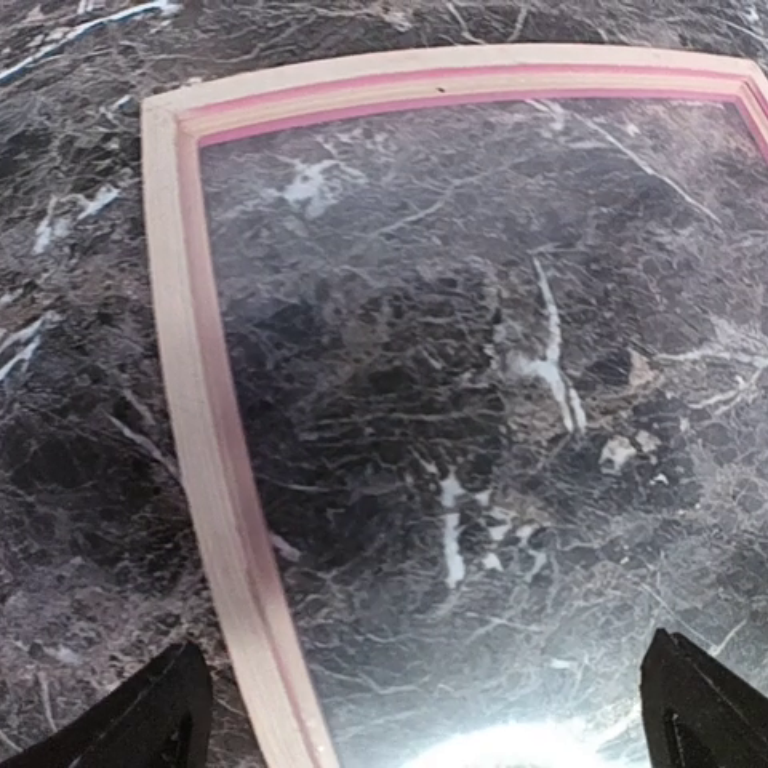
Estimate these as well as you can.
Fingertips: closer than 300 mm to the pane @ (551, 408)? (yes/no)
yes
